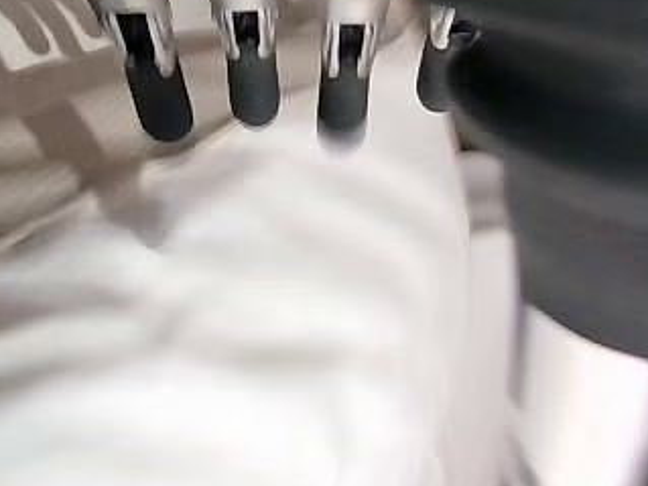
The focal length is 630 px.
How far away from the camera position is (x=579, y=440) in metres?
0.175

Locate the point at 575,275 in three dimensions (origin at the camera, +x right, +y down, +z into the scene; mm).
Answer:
(40, 5, 107)

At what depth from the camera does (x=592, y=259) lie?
0.102m

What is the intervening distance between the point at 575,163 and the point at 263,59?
0.111m

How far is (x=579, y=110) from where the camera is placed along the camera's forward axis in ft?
0.277

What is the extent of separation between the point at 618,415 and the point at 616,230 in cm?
8.7

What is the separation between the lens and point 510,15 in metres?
0.078

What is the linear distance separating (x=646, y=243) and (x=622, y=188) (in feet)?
0.081

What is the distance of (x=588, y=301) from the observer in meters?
0.110

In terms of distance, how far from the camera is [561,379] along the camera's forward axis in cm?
16.6

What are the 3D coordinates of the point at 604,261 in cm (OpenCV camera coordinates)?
(4.2, 0.3, 10.1)

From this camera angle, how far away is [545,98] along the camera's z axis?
87 mm

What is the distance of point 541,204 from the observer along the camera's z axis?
99mm

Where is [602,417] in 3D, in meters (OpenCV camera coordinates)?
(0.069, 0.044, 0.167)

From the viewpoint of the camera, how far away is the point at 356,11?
165 millimetres
